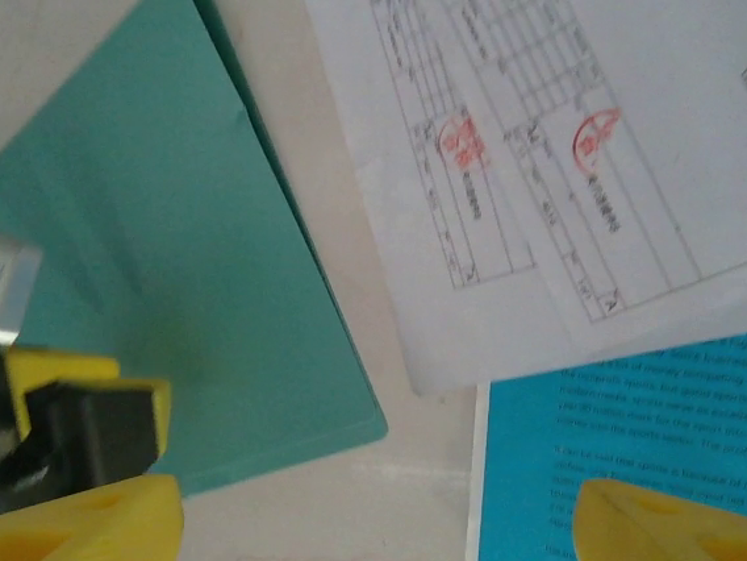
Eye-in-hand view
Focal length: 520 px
To slide the white sheets @ (545, 185) horizontally in the image until it touches the folder @ (151, 264), which way does the white sheets @ (545, 185) move, right or left?
=> left
Does the folder @ (151, 264) fail to be farther from the lens than the white sheets @ (545, 185)?
=> no
Seen from behind a backlit sign showing this photo, does the white sheets @ (545, 185) appear to the right or left of the folder @ (151, 264)?
=> left
At a constant speed, which of the white sheets @ (545, 185) or the folder @ (151, 264) would the camera reach sooner if heading straight for it?
=> the white sheets
